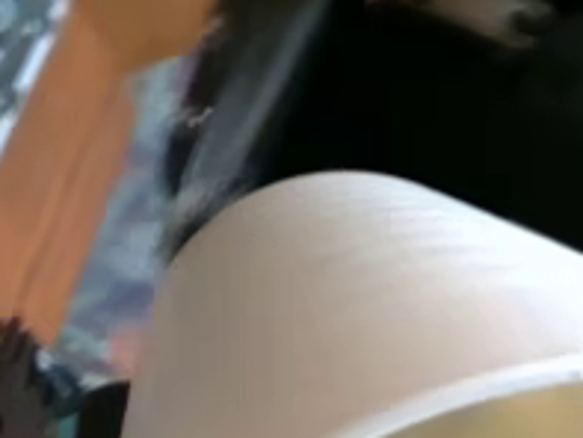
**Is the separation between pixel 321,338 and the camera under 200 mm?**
Yes

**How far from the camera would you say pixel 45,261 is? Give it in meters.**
0.70

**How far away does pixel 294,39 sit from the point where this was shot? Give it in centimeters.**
17

